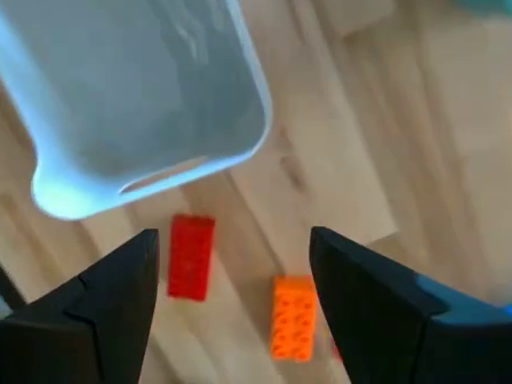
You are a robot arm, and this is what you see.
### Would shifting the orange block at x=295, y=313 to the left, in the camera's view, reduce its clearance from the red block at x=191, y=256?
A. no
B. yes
B

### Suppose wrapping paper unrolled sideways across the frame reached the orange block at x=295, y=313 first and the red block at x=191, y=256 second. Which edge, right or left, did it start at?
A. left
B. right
B

